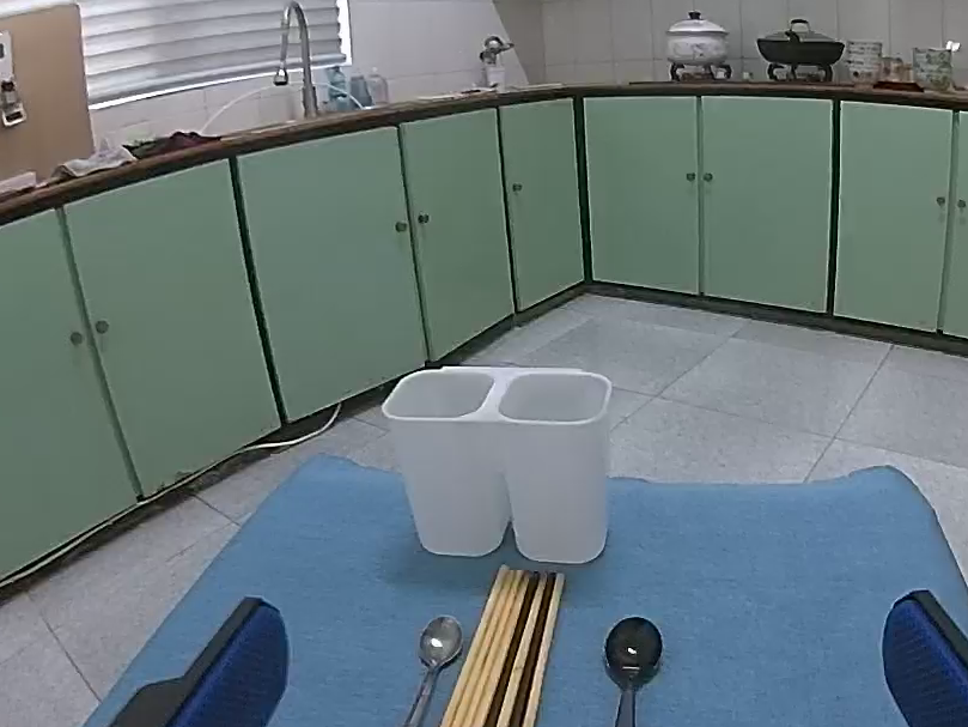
Which side, right or left, should the arm veer to deliberately nudge the black spoon at (635, 647)? right
Suppose the metal spoon at (443, 635) is to be moved into the black spoon at (635, 647)'s column of the photo. Is the needed shift toward the right? yes
